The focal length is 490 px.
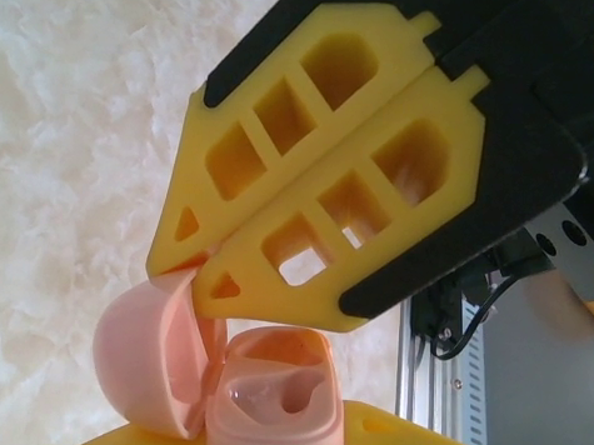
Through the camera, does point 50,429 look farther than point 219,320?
Yes

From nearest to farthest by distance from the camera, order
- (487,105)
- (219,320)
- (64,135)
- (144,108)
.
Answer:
1. (487,105)
2. (219,320)
3. (64,135)
4. (144,108)

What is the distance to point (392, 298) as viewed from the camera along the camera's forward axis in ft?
0.24

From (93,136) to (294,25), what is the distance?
0.28 m

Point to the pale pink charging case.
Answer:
[270, 444]

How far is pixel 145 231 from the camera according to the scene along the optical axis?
0.33 metres

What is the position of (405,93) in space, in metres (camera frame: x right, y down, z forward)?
(0.016, -0.019, 0.074)

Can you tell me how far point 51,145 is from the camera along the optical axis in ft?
1.00

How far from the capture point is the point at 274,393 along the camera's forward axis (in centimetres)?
8.0

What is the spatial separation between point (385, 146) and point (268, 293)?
0.03 metres

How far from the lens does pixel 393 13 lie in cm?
7.5

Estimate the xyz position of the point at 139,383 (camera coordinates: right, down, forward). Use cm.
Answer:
(-2.1, 2.2, 6.5)

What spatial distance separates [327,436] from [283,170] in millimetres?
41

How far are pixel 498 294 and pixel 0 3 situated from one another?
1.520ft

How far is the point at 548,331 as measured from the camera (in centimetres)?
65.7

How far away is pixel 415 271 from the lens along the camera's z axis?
0.239ft

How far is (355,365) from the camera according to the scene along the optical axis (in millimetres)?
407

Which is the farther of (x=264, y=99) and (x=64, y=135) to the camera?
(x=64, y=135)
